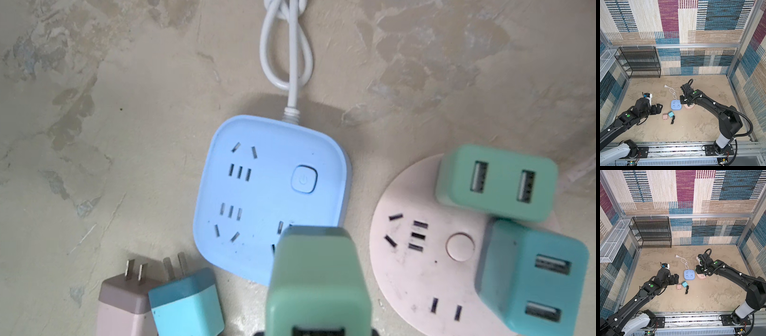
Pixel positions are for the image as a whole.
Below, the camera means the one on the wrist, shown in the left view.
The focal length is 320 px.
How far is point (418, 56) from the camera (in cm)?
21.5
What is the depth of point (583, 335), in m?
0.19
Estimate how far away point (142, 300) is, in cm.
23.1
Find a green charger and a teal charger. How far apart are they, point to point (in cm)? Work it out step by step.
Green charger: pixel (498, 181), depth ≈ 13.3 cm
Teal charger: pixel (532, 279), depth ≈ 12.8 cm
Gap across the image ≈ 3.9 cm
Depth gap = 13.3 - 12.8 = 0.5 cm
Straight-line distance = sqrt(gap across the image^2 + depth gap^2) = sqrt(3.9^2 + 0.5^2) = 3.9 cm
